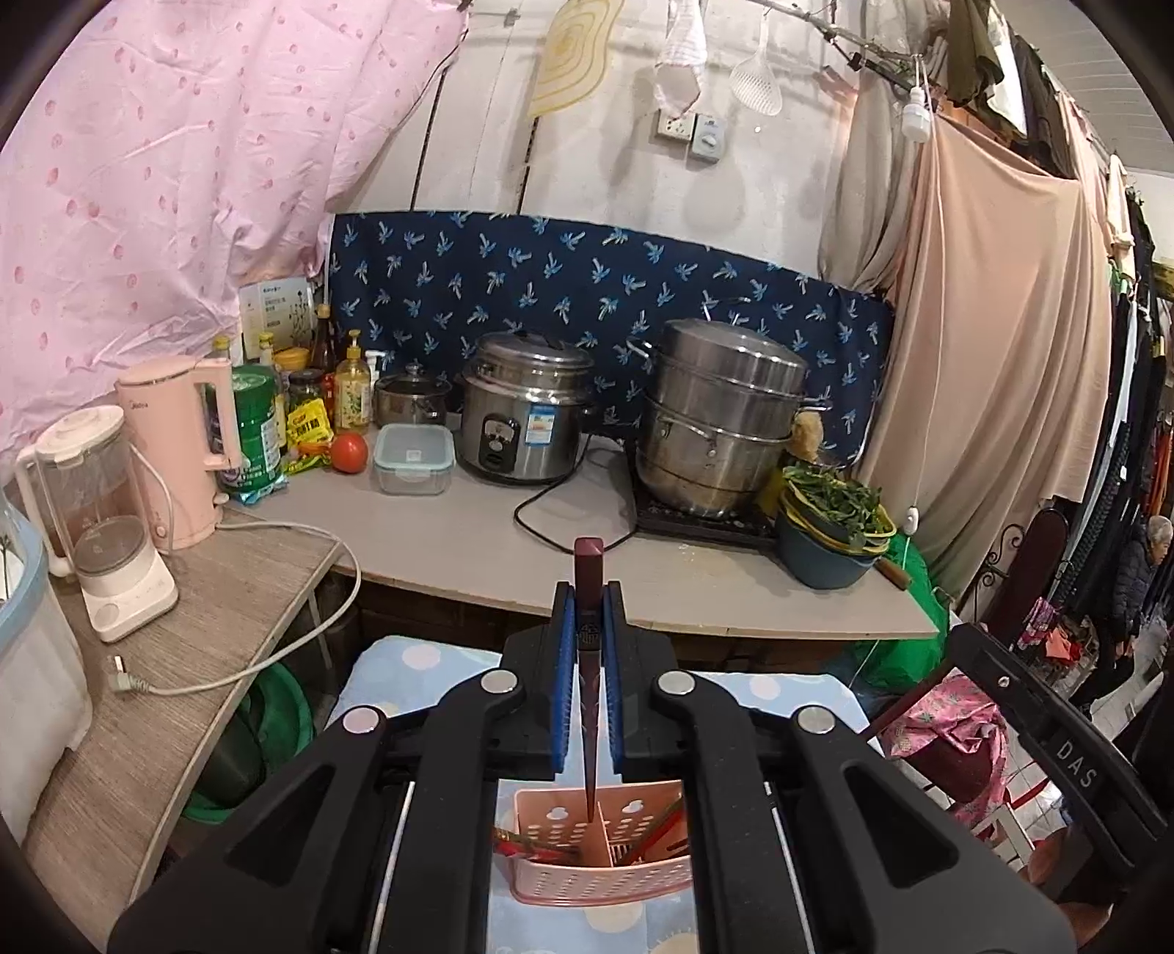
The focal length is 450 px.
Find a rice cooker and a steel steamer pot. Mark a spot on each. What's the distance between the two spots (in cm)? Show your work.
Rice cooker: pixel (527, 385), depth ~ 78.1 cm
Steel steamer pot: pixel (723, 398), depth ~ 69.4 cm
Offset across the image ~ 32.5 cm
Depth offset = 78.1 - 69.4 = 8.7 cm
Total distance = sqrt(offset across the image**2 + depth offset**2) = sqrt(32.5**2 + 8.7**2) = 33.6 cm
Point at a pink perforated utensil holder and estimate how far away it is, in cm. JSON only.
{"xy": [552, 816], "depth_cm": 26.6}
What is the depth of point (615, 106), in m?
0.85
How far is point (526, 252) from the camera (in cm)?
92.3
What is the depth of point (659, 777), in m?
0.07
